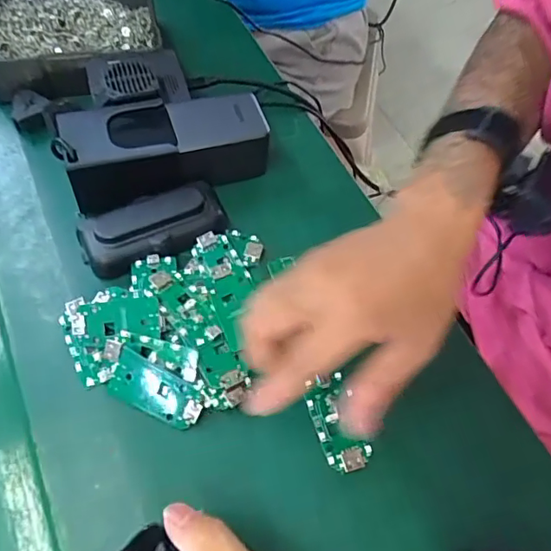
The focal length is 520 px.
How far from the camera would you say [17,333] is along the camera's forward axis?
1.157ft

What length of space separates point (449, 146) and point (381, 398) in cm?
16.6

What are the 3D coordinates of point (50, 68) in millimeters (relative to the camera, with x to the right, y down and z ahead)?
(-198, -183, 449)

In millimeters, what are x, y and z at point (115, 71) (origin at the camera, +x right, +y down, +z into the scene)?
(-129, -165, 413)

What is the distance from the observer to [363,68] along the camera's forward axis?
2.521 ft

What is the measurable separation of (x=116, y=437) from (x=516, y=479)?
254 mm

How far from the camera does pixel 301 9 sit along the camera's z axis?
0.656m

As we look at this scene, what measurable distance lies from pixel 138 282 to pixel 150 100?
0.484 ft

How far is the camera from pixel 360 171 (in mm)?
567

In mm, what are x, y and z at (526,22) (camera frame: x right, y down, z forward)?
(175, -176, 357)

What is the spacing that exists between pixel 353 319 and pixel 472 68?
224 mm

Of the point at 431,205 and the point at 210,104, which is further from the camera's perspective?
the point at 210,104

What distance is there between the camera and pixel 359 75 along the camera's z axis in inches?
30.49

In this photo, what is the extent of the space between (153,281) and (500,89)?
0.895 ft

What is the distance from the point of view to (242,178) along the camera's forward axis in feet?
1.427

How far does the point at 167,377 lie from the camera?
33.6cm

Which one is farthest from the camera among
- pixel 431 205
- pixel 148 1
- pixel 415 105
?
pixel 415 105

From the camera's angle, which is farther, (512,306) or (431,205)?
(512,306)

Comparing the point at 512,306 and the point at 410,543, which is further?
the point at 512,306

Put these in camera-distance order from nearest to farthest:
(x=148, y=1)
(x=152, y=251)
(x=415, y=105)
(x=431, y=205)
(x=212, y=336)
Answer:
(x=431, y=205)
(x=212, y=336)
(x=152, y=251)
(x=148, y=1)
(x=415, y=105)

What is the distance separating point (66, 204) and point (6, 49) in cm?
16.6

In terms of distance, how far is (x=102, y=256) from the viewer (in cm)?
37.2

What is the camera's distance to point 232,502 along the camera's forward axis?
0.324 meters
